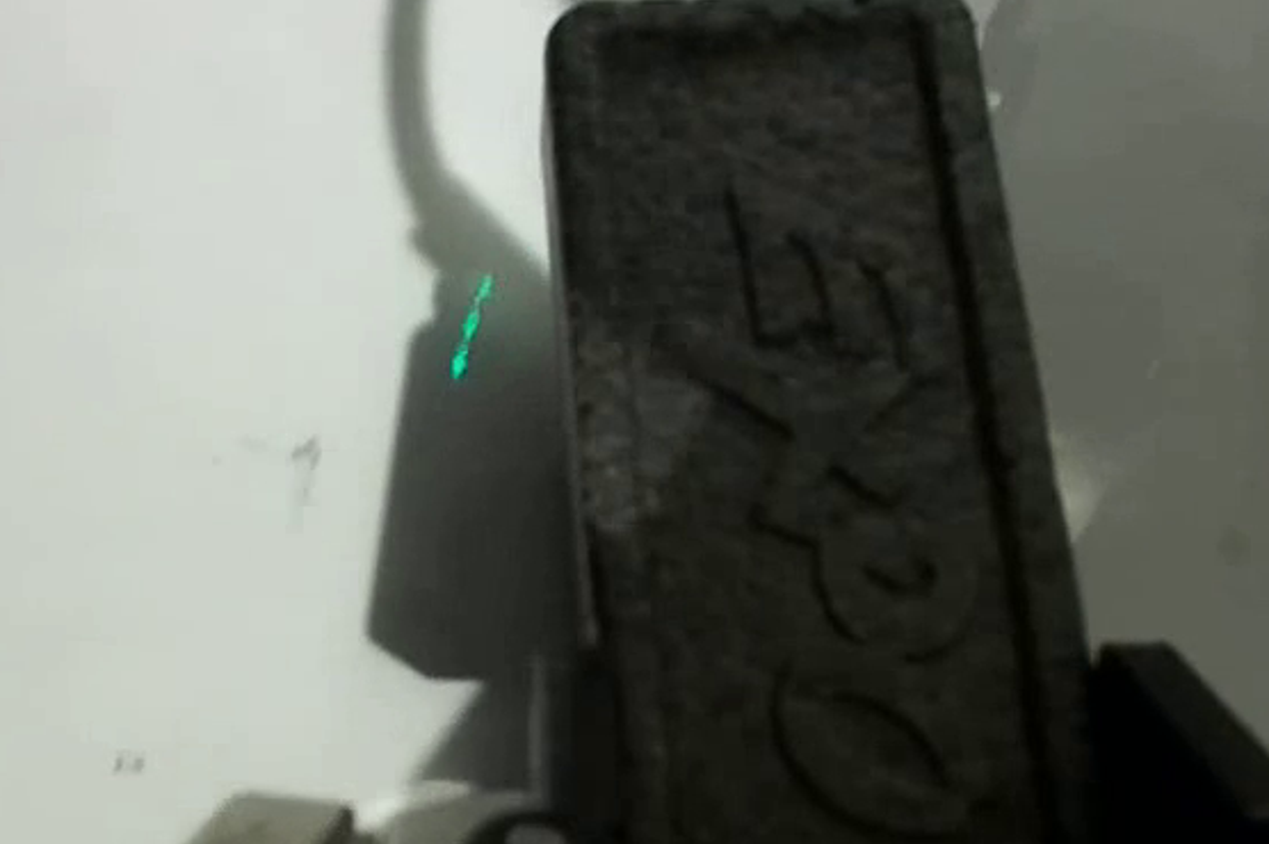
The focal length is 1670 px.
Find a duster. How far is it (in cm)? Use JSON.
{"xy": [793, 420], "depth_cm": 16.5}
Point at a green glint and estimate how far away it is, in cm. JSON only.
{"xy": [473, 327], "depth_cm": 23.6}
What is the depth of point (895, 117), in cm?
17.9
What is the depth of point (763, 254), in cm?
17.2
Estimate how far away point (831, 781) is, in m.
0.152
